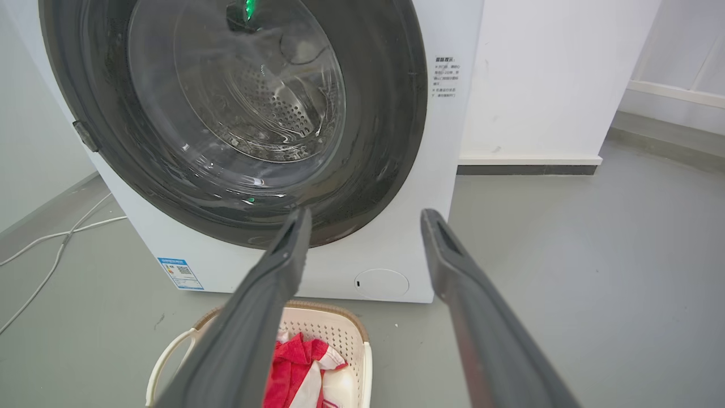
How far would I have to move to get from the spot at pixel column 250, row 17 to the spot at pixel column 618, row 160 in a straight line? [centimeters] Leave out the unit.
136.4
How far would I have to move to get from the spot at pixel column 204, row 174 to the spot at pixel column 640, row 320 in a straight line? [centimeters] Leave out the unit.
90.9
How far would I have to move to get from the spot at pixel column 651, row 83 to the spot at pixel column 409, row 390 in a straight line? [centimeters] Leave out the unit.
142.2
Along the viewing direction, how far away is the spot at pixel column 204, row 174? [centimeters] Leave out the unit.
45.0
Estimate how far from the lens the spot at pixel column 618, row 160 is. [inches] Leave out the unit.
41.9
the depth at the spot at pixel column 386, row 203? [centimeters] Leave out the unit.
39.4
